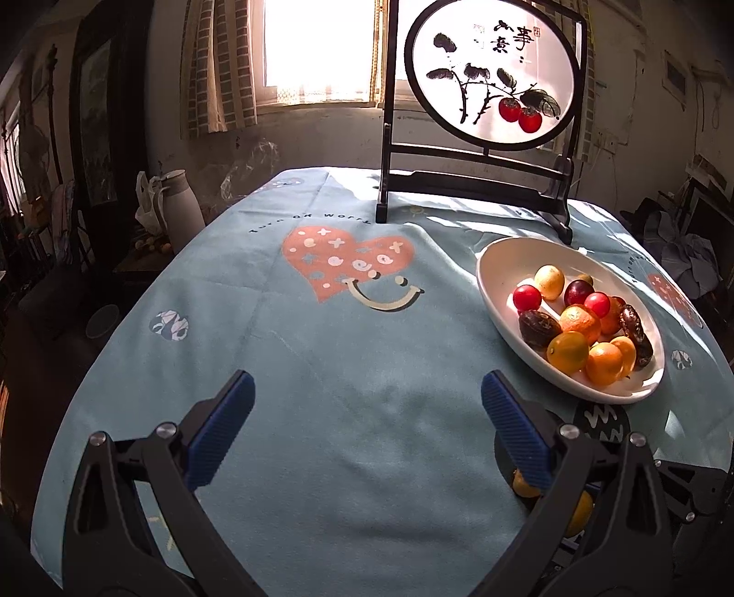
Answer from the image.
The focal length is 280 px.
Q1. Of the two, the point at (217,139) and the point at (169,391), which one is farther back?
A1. the point at (217,139)

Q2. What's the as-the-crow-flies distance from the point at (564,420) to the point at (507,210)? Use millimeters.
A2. approx. 440 millimetres

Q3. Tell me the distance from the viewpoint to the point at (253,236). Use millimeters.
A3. approx. 337 millimetres

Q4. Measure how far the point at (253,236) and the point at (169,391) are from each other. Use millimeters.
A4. approx. 224 millimetres

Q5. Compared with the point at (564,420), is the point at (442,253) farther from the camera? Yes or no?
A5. yes

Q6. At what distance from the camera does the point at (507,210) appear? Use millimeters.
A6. approx. 496 millimetres

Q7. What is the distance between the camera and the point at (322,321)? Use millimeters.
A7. approx. 243 millimetres

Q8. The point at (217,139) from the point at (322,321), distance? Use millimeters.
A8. approx. 1145 millimetres

